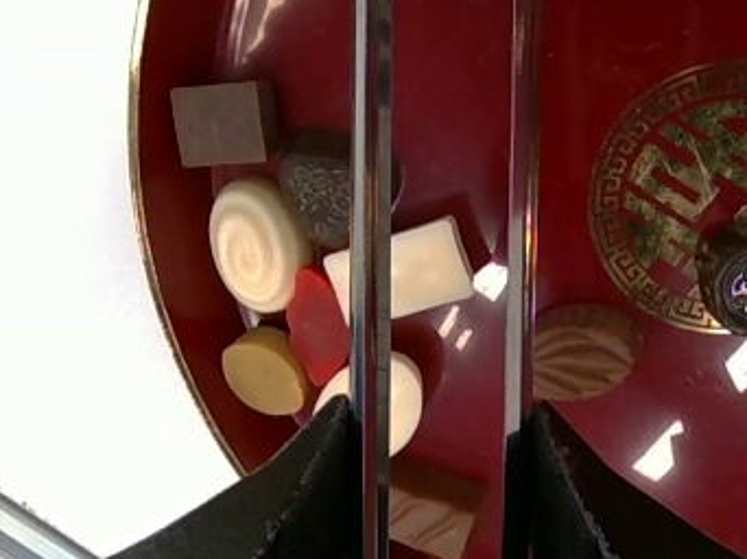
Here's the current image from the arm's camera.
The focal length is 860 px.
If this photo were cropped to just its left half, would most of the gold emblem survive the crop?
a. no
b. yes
a.
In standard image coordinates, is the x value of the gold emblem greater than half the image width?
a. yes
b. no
a.
